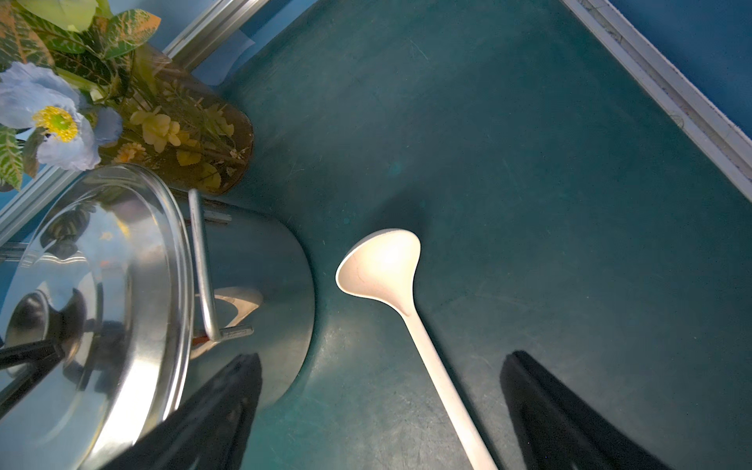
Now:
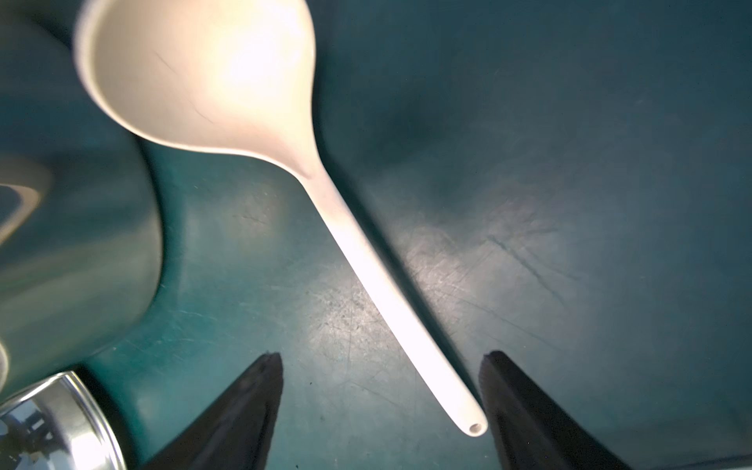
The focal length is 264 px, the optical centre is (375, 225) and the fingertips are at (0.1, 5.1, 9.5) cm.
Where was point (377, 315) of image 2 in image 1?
[442, 417]
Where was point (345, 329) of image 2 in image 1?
[418, 427]
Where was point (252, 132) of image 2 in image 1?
[385, 293]
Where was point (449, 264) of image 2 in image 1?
[490, 383]
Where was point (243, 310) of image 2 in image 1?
[348, 401]
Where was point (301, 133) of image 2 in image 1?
[406, 292]
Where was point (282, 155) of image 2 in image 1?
[394, 302]
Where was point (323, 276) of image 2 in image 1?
[407, 382]
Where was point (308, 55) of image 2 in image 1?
[416, 256]
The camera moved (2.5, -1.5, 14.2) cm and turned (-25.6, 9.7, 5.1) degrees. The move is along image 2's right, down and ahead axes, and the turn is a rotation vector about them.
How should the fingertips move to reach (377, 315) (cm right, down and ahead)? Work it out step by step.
Same point in image 1: (442, 417)
Lens distortion: small, but non-square pixels can throw off triangulation
Depth ≈ 17.8 cm
Right of the camera ≈ 0.2 cm
Down from the camera ≈ 5.7 cm
Offset = (right, down, depth) - fingertips = (0.2, 5.7, 17.8) - (0.1, 5.1, 9.5) = (0.1, 0.6, 8.3) cm
Is that point where the fingertips would close? no
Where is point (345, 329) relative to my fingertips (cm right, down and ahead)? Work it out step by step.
Same point in image 1: (418, 427)
Lens distortion: small, but non-square pixels can throw off triangulation
Depth ≈ 18.7 cm
Right of the camera ≈ -2.1 cm
Down from the camera ≈ 6.9 cm
Offset = (right, down, depth) - fingertips = (-2.1, 6.9, 18.7) - (0.1, 5.1, 9.5) = (-2.2, 1.8, 9.2) cm
Is that point where the fingertips would close? no
